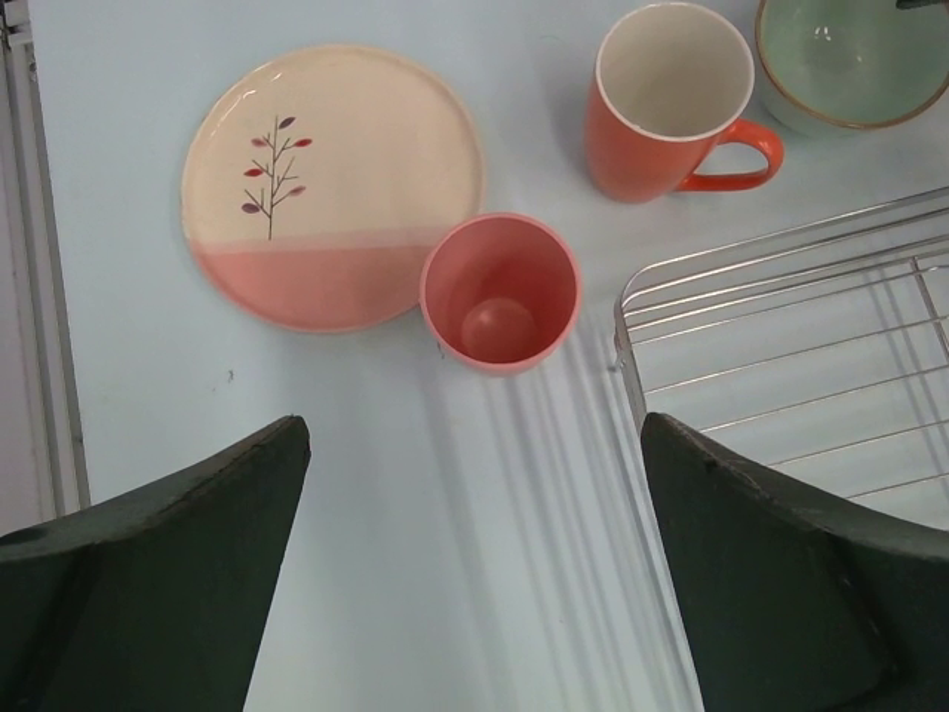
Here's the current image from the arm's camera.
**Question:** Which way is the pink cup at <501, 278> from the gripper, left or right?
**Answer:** Right.

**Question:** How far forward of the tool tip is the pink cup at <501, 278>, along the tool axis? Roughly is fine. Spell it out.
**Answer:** Eighteen centimetres.

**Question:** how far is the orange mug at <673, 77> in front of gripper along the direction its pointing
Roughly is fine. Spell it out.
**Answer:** Twenty-six centimetres.

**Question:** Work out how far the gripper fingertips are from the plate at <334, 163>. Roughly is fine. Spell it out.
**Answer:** Thirty-one centimetres.

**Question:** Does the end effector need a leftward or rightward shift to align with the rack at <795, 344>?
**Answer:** Right.

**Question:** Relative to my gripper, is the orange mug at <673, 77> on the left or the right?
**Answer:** Right.

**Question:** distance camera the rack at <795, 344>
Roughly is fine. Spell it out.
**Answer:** Thirty-eight centimetres.

